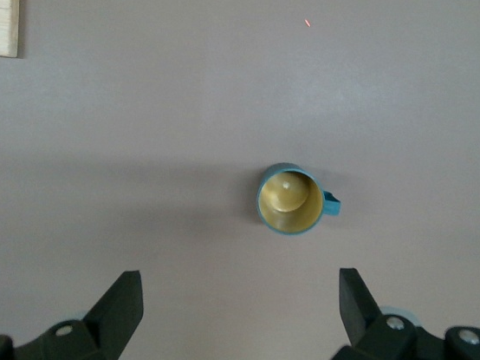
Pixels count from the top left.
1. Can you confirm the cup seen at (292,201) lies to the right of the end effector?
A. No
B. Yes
B.
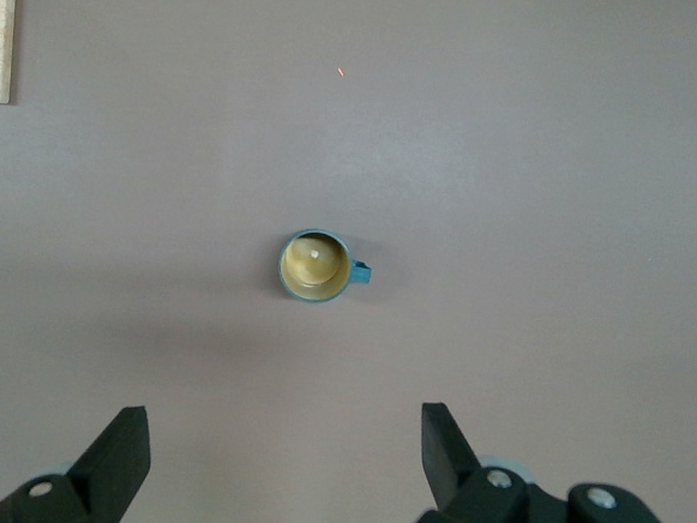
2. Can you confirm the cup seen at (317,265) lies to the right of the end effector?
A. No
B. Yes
B.
